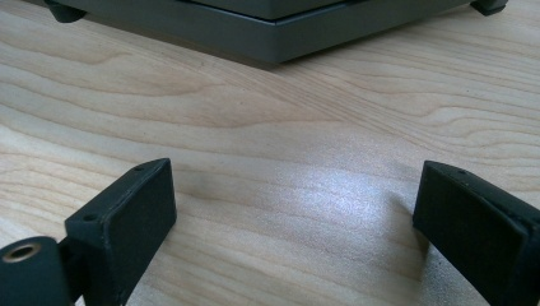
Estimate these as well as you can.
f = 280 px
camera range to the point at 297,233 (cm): 10.4
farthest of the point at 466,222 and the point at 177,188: point at 177,188
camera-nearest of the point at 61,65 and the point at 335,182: point at 335,182
